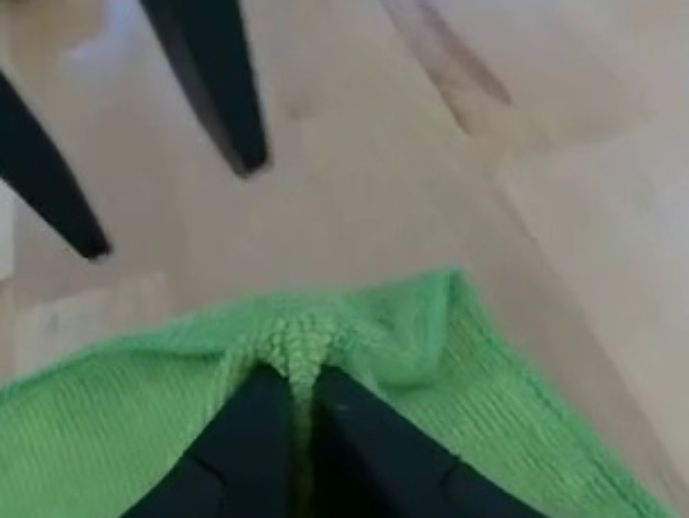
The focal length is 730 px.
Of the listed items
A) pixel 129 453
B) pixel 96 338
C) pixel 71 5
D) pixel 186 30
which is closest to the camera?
pixel 186 30

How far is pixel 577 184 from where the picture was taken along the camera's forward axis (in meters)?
0.203

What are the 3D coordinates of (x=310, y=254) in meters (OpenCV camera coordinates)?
(-0.010, -0.001, 0.199)

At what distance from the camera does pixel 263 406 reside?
0.087 metres

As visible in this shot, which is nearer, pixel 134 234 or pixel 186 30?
pixel 186 30

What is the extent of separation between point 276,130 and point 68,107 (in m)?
0.082

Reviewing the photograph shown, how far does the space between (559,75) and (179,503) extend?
0.653 feet

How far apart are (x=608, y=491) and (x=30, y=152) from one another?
0.124m

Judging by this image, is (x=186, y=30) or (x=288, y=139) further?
(x=288, y=139)

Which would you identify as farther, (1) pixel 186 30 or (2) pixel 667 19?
(2) pixel 667 19

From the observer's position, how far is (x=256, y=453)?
7.3cm

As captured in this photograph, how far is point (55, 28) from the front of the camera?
0.285 m

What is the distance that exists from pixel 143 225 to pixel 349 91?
3.10 inches

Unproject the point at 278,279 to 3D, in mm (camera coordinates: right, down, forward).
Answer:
(-18, 5, 195)

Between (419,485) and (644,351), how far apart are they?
118 millimetres

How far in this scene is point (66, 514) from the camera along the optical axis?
0.514ft

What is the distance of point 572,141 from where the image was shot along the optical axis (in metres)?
0.213

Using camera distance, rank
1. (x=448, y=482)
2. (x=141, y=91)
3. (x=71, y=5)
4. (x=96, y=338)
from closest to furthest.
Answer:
(x=448, y=482) → (x=96, y=338) → (x=141, y=91) → (x=71, y=5)

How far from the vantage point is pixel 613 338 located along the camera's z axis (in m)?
0.174

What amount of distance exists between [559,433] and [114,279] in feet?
0.399

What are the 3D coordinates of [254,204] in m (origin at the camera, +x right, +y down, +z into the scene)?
(-0.027, -0.016, 0.213)

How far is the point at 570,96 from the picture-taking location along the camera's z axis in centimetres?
22.4

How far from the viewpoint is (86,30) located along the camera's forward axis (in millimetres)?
281
